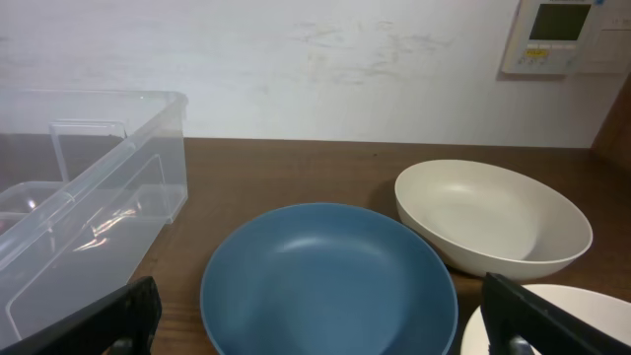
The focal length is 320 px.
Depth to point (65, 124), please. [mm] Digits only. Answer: 411
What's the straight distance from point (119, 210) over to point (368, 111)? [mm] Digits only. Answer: 456
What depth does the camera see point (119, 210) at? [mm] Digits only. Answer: 274
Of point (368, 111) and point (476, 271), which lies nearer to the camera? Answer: point (476, 271)
